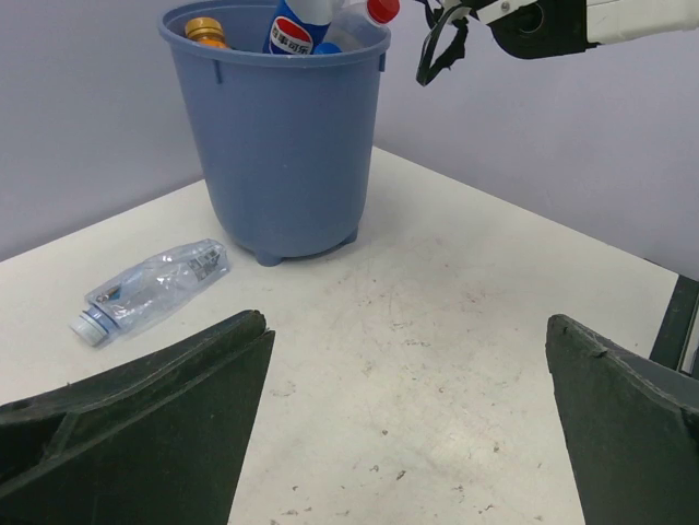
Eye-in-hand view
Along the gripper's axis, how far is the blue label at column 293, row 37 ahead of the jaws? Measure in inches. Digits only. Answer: 15.3
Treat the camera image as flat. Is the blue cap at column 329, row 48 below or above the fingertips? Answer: above
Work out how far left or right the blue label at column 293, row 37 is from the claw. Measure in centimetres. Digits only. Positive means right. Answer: -12.6
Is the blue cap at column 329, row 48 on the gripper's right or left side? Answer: left
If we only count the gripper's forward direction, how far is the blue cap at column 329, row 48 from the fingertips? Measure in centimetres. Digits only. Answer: 39.4
